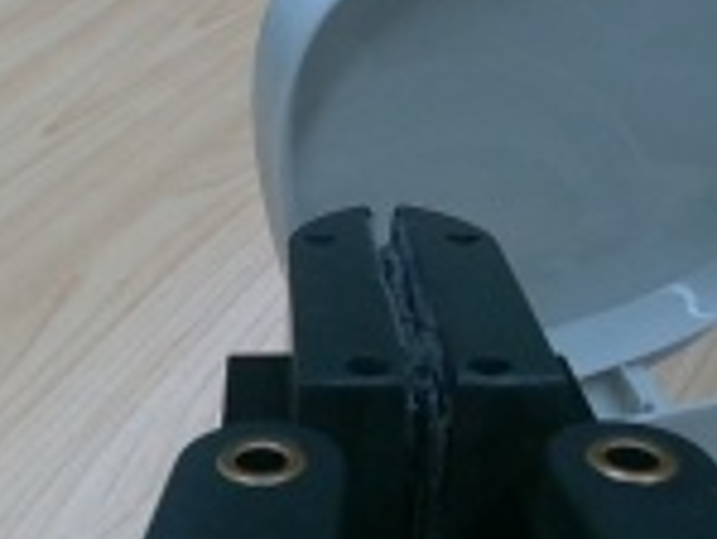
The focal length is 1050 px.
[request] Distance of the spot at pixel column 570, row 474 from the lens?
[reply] ~0.074 m
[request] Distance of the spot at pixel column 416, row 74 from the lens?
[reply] ~0.126 m
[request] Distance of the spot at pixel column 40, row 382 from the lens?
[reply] ~0.289 m
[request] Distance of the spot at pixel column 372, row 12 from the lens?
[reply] ~0.116 m
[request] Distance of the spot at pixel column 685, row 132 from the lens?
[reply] ~0.145 m
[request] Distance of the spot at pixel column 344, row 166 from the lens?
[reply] ~0.122 m
